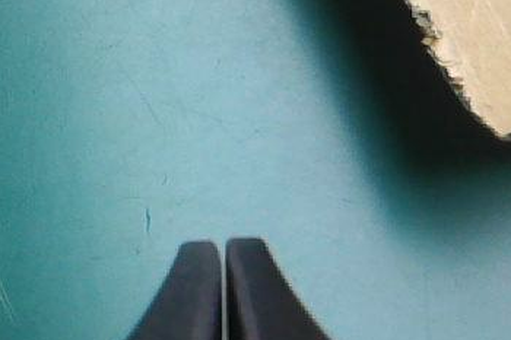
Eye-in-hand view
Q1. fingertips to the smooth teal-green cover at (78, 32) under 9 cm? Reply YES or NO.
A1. NO

